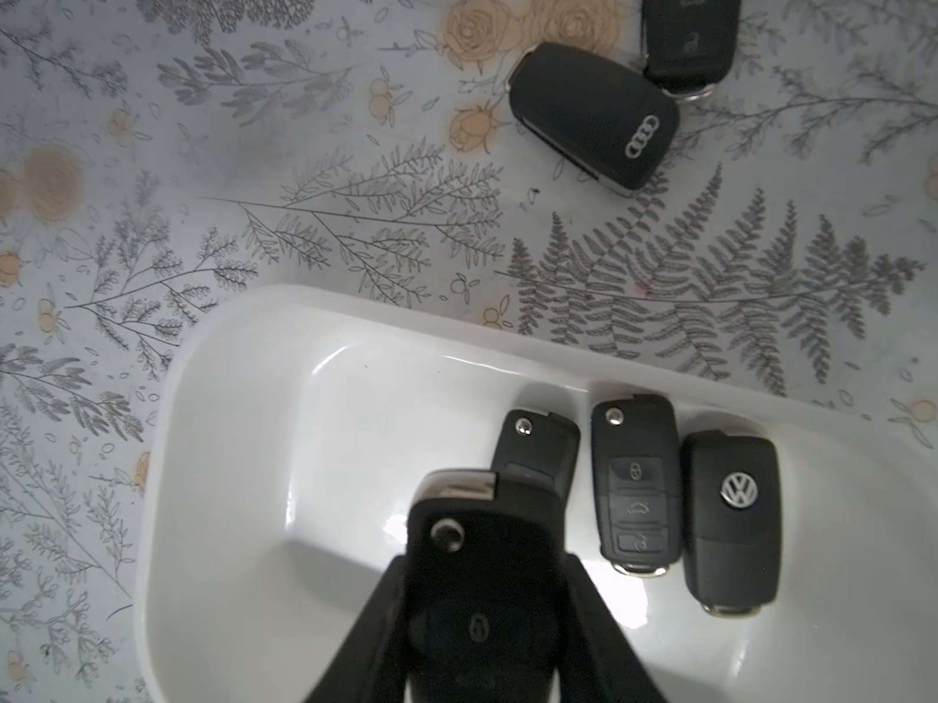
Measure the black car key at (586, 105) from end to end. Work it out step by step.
True size ≈ 6.7 cm
Endpoints: (520, 59), (662, 158)
Apparent size = √((662 − 520)² + (158 − 59)²) = 173 px
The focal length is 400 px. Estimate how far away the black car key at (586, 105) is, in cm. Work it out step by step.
Distance = focal length × true size / apparent size = 400 × 6.7 / 173 = 15.5 cm
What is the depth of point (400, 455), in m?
0.188
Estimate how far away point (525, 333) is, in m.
0.179
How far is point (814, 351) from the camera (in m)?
0.159
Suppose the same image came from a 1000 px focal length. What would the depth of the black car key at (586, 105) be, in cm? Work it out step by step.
Distance = focal length × true size / apparent size = 1000 × 6.7 / 173 = 38.7 cm
